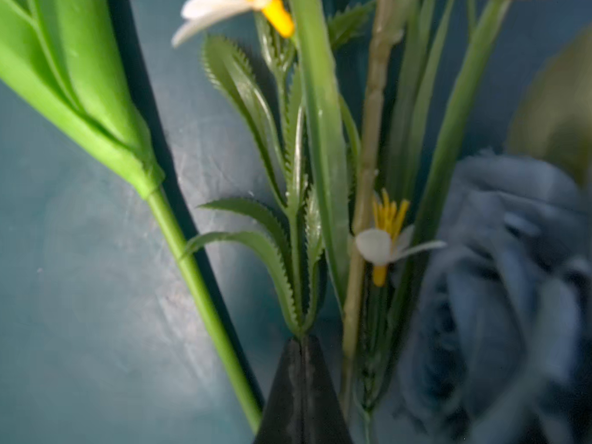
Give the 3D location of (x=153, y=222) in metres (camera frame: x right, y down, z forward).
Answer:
(-0.044, 0.000, 0.091)

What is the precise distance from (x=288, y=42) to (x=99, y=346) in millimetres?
106

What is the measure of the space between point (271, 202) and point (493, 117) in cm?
7.4

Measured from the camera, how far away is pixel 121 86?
2.89 inches

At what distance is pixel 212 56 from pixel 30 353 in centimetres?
10.6

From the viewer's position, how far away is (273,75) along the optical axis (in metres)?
0.08

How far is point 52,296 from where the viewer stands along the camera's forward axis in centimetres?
9.5

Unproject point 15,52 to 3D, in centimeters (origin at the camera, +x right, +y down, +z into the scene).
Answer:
(-6.7, -3.8, 6.6)

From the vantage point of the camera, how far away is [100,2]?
0.07 meters

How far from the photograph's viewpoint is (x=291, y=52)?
0.07 meters

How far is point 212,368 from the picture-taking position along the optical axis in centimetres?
10.4

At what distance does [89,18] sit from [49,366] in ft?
0.33

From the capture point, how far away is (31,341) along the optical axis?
98 millimetres

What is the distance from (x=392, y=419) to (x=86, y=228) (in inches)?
4.71

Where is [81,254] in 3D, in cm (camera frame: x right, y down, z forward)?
(-6.7, 0.9, 9.2)

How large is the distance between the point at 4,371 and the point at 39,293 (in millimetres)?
29

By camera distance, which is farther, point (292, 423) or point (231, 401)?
point (231, 401)

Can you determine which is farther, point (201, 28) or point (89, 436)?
point (89, 436)

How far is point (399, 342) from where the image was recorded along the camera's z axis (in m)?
0.09

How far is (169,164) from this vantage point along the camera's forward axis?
3.44 inches
